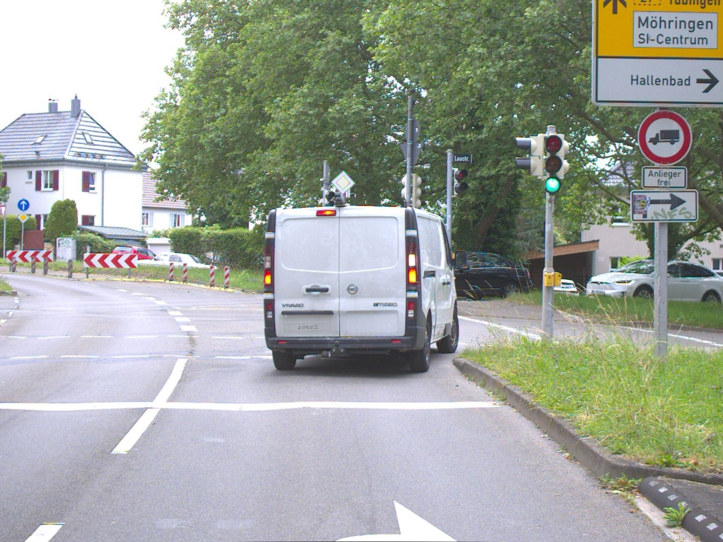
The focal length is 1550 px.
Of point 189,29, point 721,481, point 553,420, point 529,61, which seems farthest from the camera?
point 189,29

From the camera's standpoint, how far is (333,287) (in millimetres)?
17343

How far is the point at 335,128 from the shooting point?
5250 cm

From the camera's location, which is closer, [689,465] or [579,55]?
[689,465]

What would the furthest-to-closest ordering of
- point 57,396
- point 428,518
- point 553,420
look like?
1. point 57,396
2. point 553,420
3. point 428,518

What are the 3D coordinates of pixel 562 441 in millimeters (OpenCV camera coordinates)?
(1570, 1329, 12113)

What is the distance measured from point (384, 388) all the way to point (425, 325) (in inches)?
38.1

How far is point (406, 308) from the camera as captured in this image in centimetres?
1721

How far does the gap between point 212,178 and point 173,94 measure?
208 inches

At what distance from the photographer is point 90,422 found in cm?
1343

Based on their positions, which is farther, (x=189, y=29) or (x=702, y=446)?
(x=189, y=29)

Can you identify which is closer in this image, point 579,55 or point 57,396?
point 57,396

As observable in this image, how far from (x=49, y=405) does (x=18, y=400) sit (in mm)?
555

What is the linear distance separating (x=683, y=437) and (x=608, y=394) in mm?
2647

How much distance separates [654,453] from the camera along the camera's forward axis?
33.1 feet

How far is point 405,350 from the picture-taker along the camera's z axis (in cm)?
1718

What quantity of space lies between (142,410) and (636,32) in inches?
264

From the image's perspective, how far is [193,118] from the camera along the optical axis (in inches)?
2489

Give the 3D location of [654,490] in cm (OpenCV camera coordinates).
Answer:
(179, 134, 950)

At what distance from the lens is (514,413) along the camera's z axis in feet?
46.2

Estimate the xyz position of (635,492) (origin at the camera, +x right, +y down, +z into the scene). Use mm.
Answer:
(1685, 1356, 9549)

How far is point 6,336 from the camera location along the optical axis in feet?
83.0

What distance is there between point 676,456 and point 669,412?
4.88 ft
